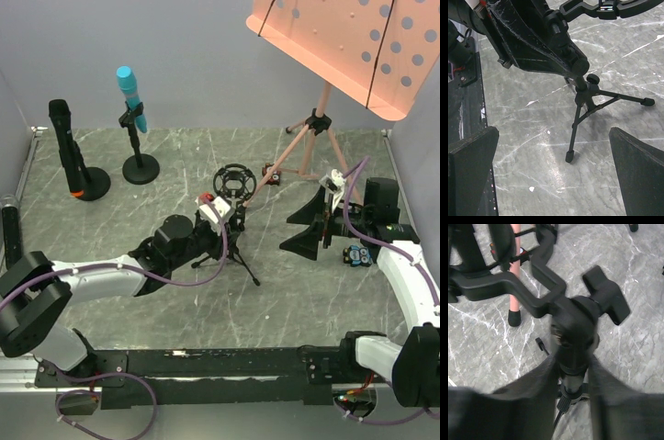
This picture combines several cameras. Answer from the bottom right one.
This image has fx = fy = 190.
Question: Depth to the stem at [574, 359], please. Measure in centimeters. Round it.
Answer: Roughly 11 centimeters

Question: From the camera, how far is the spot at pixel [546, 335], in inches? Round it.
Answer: Roughly 12 inches

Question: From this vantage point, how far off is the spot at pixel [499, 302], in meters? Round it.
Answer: Roughly 0.35 meters

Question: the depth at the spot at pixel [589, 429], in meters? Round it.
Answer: Roughly 0.25 meters

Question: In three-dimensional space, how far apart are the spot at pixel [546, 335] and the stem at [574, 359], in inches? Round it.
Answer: Roughly 8 inches

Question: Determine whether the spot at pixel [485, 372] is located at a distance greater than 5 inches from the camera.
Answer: Yes

